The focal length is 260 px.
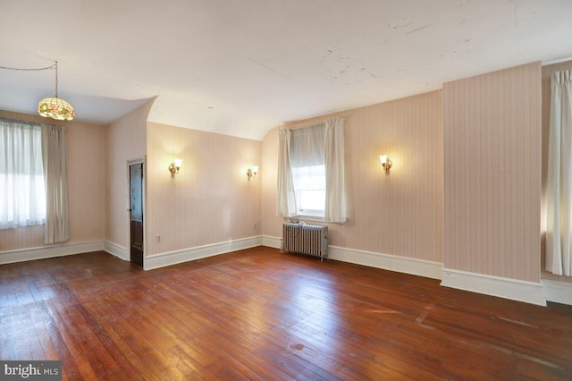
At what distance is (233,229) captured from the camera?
6215 mm

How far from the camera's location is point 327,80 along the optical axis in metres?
3.78

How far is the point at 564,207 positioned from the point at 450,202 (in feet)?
3.89

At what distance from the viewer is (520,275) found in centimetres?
329

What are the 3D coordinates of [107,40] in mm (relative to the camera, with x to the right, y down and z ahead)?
(-1883, -1581, 2697)

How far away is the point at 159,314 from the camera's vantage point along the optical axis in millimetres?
2992

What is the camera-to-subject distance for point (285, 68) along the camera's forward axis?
11.1ft

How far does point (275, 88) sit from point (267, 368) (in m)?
3.65

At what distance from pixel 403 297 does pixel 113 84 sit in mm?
5181

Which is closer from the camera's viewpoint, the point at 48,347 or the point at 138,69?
the point at 48,347

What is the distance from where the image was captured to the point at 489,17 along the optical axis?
2373 millimetres

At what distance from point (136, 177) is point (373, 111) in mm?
4796

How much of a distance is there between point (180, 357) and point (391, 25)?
3625 mm

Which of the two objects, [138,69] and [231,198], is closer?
[138,69]

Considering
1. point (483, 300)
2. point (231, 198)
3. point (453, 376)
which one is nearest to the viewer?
point (453, 376)

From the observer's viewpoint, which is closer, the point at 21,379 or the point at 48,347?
the point at 21,379

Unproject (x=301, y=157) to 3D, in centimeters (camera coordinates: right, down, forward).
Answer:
(36, -75, 590)

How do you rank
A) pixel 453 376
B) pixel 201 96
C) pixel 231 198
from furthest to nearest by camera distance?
pixel 231 198 → pixel 201 96 → pixel 453 376

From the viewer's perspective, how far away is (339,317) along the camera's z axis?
292 cm

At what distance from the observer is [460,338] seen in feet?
8.11

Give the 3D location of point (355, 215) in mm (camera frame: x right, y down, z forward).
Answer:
(1372, 487, 5059)

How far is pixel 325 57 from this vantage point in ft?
10.2

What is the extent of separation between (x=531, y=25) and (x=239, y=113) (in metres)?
4.42
